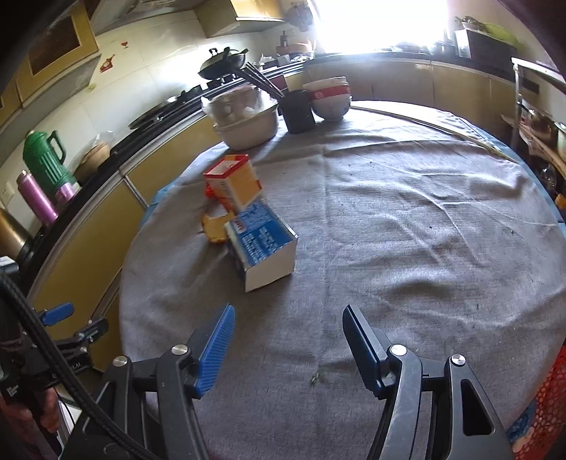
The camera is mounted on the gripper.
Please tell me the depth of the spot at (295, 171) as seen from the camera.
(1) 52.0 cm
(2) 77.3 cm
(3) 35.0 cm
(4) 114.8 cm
(3) 35.0 cm
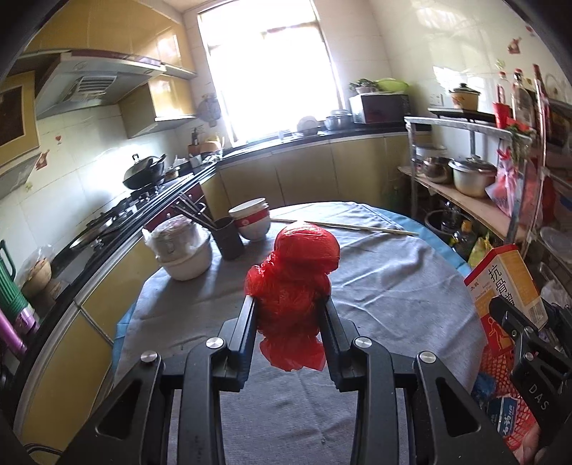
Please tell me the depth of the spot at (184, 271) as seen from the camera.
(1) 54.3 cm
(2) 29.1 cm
(1) 54.3 cm
